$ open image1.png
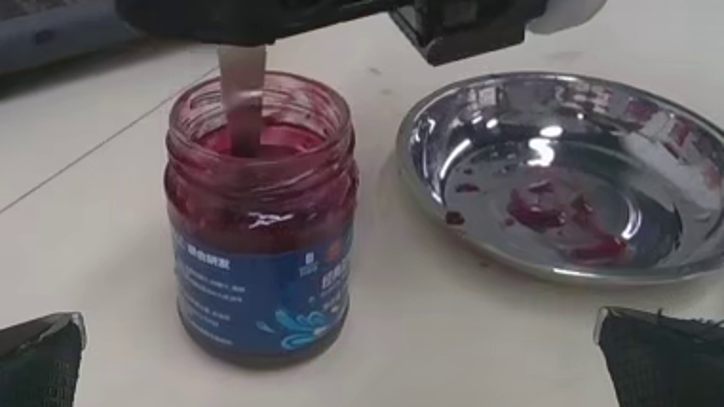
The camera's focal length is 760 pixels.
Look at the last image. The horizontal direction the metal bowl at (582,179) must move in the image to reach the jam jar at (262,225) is left.
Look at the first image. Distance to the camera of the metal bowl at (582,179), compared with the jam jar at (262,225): farther.
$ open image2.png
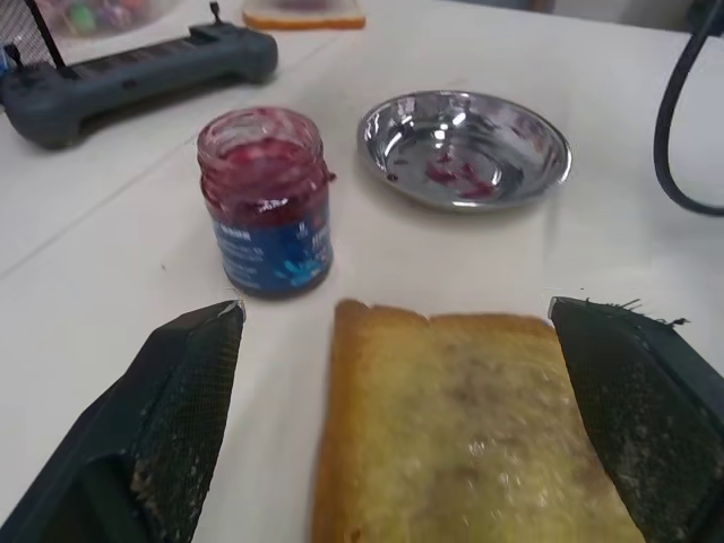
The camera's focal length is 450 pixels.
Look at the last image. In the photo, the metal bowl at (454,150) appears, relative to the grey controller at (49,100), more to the right.
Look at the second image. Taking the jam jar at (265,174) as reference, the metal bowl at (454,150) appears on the right side in the photo.
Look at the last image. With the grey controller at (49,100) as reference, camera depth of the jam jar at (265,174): closer.
